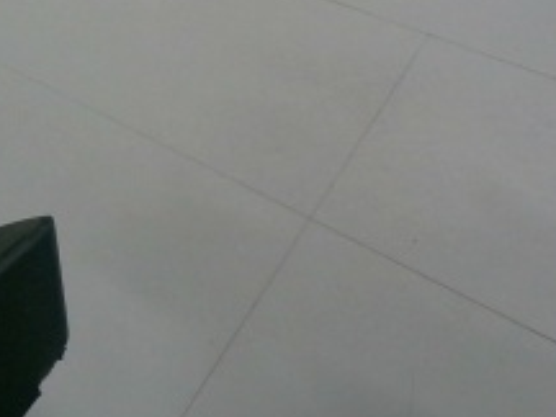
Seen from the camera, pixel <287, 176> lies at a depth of 20 cm.
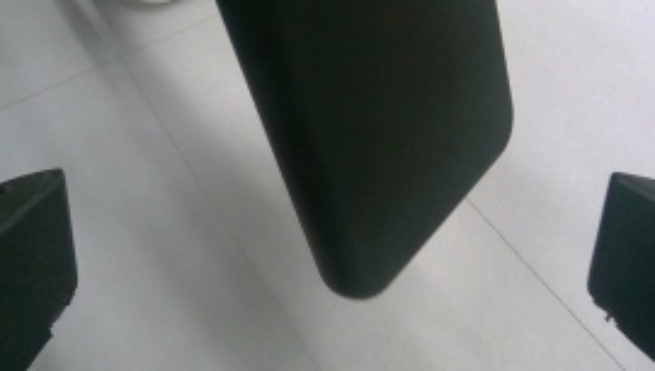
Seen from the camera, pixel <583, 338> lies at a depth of 21 cm.
